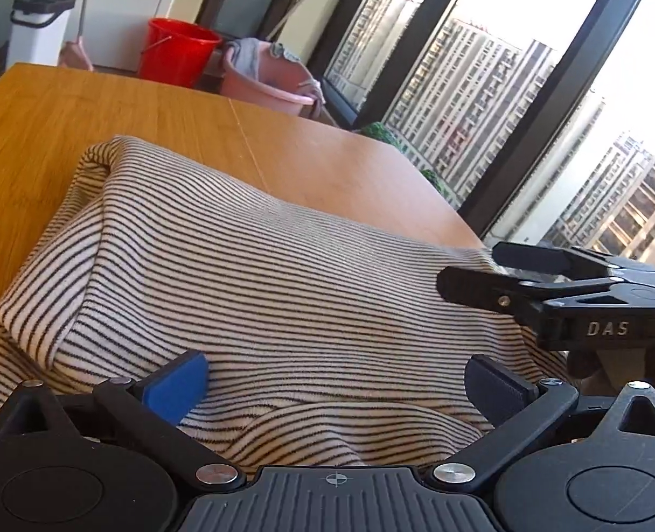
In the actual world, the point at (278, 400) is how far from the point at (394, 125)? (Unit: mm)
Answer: Roughly 1471 mm.
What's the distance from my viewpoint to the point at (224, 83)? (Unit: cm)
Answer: Approximately 148.0 cm.
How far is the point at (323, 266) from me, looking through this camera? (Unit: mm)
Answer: About 187 mm.
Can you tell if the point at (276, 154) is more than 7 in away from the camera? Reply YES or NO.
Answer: YES
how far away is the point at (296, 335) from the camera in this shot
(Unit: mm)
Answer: Depth: 161 mm.
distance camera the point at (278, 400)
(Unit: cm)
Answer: Roughly 13.8 cm.
